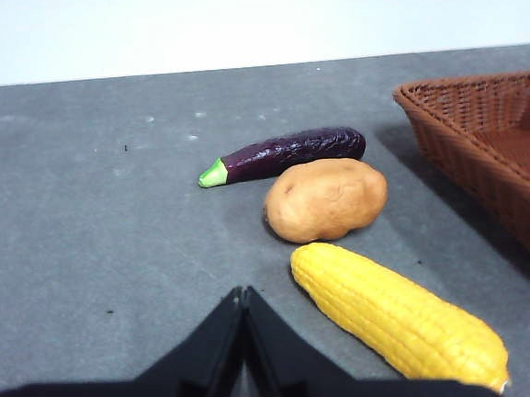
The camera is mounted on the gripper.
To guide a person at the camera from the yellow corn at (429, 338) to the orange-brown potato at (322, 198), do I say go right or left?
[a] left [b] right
[a]
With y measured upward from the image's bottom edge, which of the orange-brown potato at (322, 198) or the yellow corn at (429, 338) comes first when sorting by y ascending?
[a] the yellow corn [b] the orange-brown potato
[a]
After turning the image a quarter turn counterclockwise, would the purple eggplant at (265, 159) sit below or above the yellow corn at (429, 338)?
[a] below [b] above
[a]
